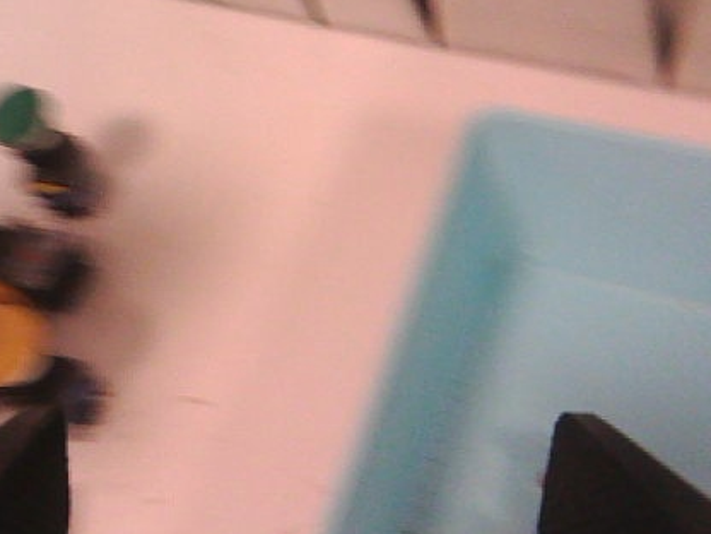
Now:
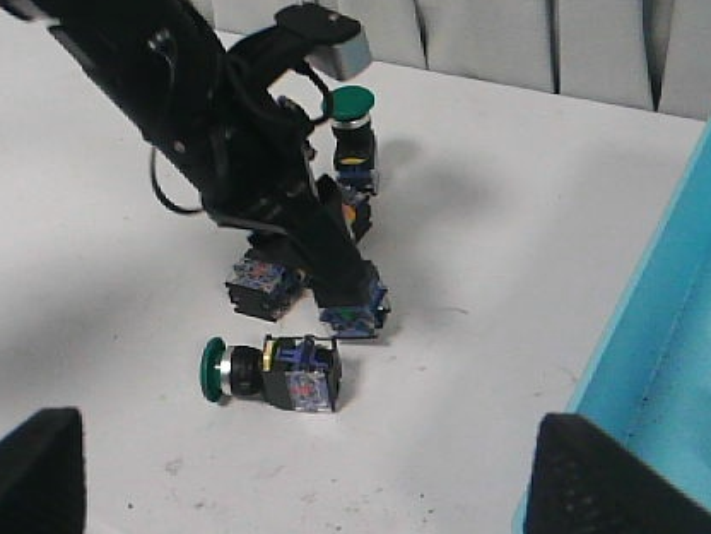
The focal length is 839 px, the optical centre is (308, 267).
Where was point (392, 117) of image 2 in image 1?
[108, 83]
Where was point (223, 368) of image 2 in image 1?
out of view
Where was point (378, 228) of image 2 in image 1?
[99, 273]
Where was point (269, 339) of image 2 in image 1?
out of view
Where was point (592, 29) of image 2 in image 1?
out of view
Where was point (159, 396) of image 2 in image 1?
out of view
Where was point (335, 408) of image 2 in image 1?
out of view
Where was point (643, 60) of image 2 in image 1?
out of view
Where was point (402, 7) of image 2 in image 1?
out of view
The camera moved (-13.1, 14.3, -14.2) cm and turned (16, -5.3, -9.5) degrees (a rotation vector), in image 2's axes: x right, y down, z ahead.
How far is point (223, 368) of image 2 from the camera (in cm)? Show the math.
Match in image 1: out of view, so can't triangulate
Depth by eye ≈ 48.1 cm
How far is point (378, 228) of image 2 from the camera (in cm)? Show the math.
Match in image 1: (99, 273)
Lens distortion: small
Without the rotation = (99, 273) rotated by (-16, 5.3, 9.5) degrees = (156, 481)
Disparity in y = 481 - 228 = 253 px
Pixels from centre = 481 - 267 = 214 px
Depth = (focal length * move down - pixels from centre * move ahead) / disparity = (839 * 14.3 - 214 * (-14.2)) / 253 = (11997.7 - (-3038.8)) / 253 = 15036.5 / 253 = 59.4 cm
